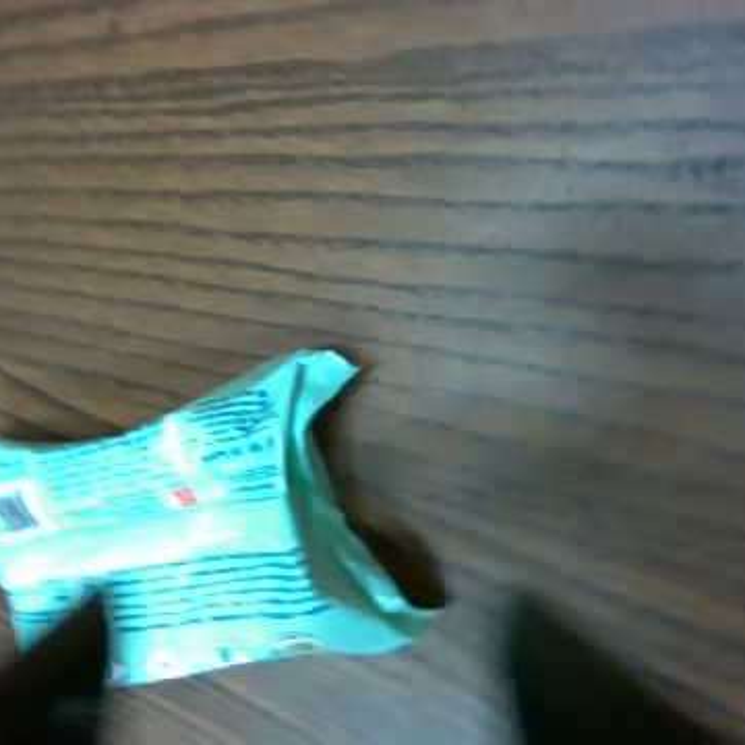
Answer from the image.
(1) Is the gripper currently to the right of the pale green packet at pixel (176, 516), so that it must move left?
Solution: yep
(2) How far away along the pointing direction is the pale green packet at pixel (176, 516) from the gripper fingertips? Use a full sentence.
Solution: Ignoring sideways offset, the pale green packet at pixel (176, 516) is ahead of the fingertips along the gripper's pointing direction by 2.2 inches.
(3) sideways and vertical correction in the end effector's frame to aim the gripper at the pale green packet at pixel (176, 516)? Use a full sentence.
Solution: Move the gripper 1.2 inches to the left and 1.0 inches down.
